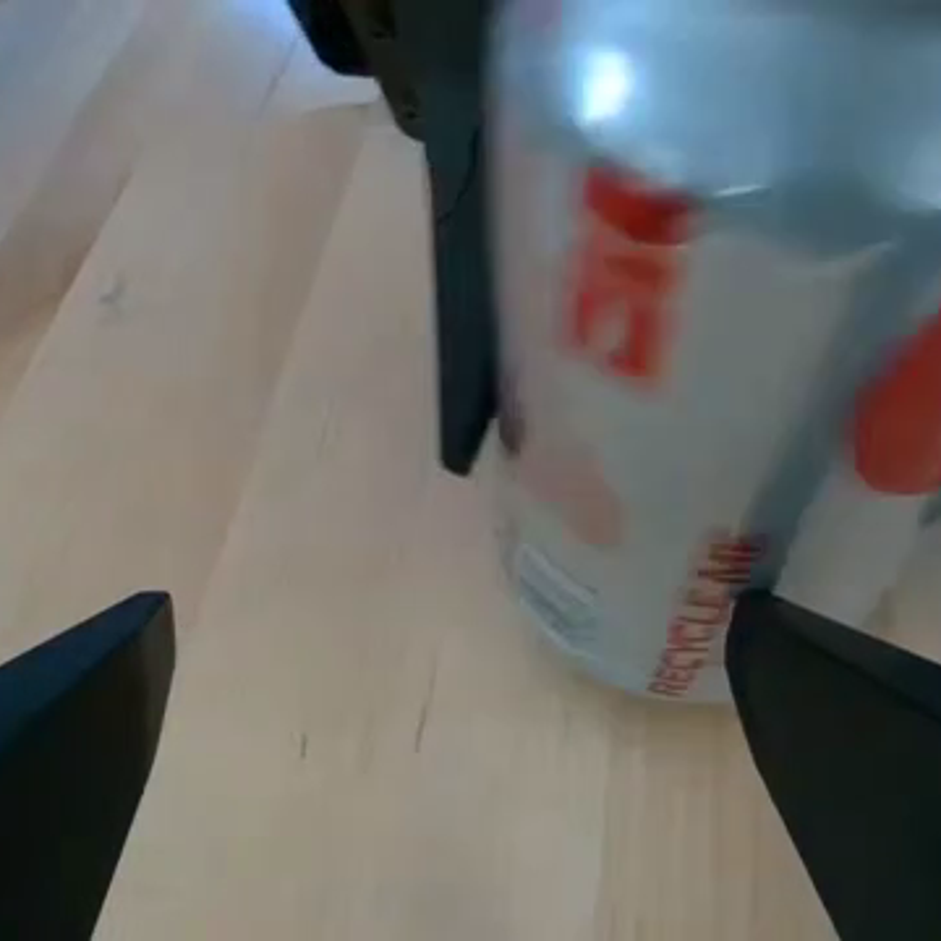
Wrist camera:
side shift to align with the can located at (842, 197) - 1.1 in right
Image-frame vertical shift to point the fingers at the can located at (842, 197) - up
